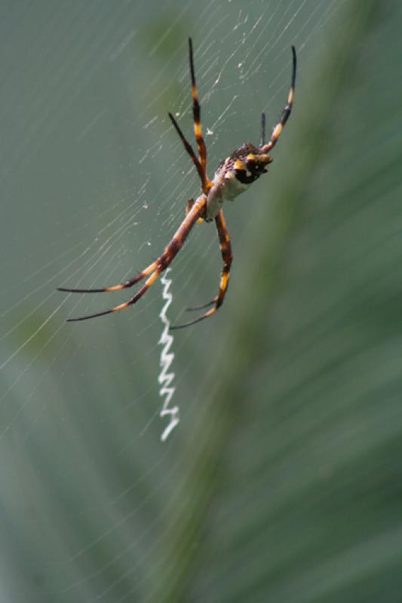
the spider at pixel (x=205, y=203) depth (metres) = 0.180
